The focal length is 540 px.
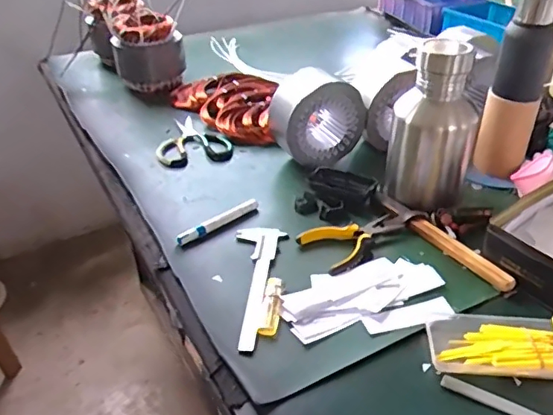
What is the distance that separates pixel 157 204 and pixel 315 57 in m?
1.029

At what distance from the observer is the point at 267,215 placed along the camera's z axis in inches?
32.79

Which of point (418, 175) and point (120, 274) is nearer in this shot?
point (418, 175)

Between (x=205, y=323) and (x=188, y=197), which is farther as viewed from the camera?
(x=188, y=197)

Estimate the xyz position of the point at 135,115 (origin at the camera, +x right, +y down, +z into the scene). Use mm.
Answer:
(-317, -207, 1251)

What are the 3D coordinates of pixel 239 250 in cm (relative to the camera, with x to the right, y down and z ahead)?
(-5.1, 6.1, 75.4)

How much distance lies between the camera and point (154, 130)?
1.061 m

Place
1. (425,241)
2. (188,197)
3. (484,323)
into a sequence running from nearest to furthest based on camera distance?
1. (484,323)
2. (425,241)
3. (188,197)

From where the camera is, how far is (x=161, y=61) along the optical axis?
1.221 metres

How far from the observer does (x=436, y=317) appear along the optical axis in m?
0.623

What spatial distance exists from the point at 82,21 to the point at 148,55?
214mm

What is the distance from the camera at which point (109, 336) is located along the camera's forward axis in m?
1.618

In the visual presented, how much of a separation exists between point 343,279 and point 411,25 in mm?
1164

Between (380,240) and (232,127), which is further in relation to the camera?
(232,127)

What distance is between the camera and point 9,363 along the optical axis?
1453 mm

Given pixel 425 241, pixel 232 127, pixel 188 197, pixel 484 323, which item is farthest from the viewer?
pixel 232 127

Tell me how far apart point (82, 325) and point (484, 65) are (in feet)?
4.360

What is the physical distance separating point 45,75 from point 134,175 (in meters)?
0.678

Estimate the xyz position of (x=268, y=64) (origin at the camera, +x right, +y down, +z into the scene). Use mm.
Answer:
(-21, -415, 1603)

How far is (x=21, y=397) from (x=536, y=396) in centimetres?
139.7

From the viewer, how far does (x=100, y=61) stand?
133.8 centimetres

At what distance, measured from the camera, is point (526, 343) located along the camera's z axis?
0.572m

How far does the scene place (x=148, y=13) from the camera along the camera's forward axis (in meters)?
1.241
